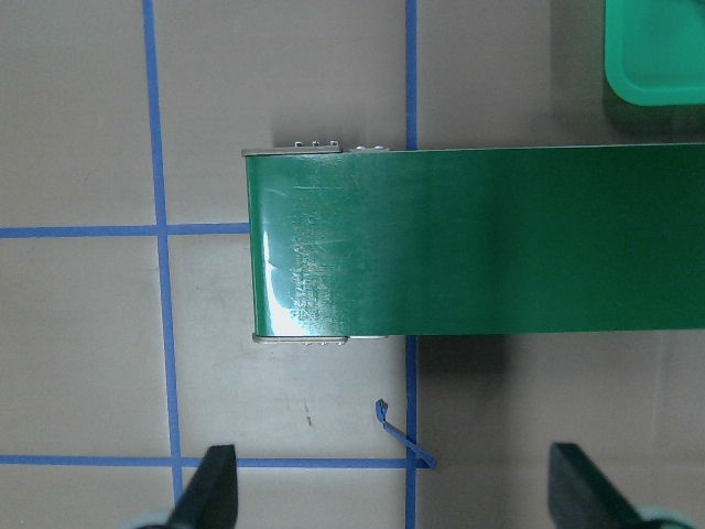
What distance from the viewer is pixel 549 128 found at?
46.9cm

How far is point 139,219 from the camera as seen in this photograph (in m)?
0.495

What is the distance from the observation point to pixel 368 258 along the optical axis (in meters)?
0.418

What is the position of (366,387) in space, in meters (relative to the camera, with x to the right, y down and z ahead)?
(0.009, 0.123, 0.508)

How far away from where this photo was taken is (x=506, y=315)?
418 mm

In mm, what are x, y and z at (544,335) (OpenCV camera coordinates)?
(182, 70, 494)

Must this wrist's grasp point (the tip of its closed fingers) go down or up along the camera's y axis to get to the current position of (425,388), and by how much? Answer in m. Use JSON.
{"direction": "down", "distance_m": 0.065}

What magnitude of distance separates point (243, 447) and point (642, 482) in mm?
404

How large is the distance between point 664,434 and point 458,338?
22.7cm

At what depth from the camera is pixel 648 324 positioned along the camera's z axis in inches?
16.36

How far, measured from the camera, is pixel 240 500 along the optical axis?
529 mm

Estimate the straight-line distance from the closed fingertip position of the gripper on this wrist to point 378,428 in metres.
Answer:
0.368

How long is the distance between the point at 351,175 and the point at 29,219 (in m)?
0.331

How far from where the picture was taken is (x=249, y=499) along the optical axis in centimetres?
52.8

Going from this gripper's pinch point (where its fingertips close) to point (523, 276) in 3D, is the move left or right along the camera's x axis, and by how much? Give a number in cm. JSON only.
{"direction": "right", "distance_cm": 12.3}

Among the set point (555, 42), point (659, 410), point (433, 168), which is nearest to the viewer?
point (433, 168)

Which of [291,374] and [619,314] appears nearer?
[619,314]

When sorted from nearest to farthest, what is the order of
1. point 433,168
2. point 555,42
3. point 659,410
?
point 433,168, point 555,42, point 659,410

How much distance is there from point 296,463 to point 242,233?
241mm

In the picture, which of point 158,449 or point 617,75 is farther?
point 158,449

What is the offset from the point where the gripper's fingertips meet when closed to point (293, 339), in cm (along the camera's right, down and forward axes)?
(-6.6, 0.6, 27.0)

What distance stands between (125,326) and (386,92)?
1.126 feet

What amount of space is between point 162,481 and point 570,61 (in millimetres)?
574

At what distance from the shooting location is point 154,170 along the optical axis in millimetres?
488

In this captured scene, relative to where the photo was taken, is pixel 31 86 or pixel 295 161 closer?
pixel 295 161

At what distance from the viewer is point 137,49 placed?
47.4 cm

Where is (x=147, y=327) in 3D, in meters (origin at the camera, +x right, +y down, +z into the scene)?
(-0.210, 0.064, 0.509)
